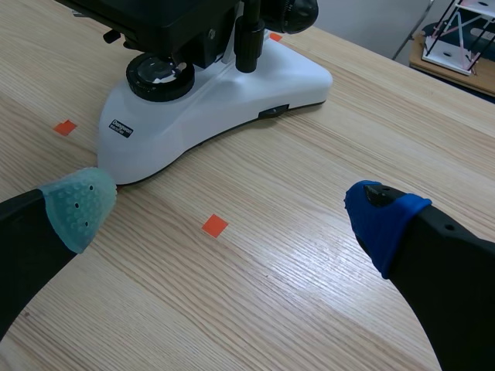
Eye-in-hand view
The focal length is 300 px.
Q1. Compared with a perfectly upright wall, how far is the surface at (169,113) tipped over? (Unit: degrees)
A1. 58

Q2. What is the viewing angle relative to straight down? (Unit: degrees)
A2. 31

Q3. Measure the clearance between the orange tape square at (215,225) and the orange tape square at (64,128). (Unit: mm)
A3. 194

